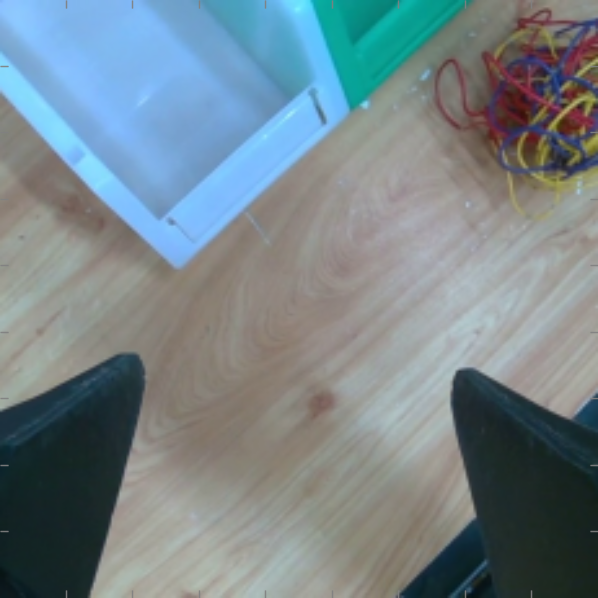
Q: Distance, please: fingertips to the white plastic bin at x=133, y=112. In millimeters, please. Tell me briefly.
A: I'd put it at 207 mm.
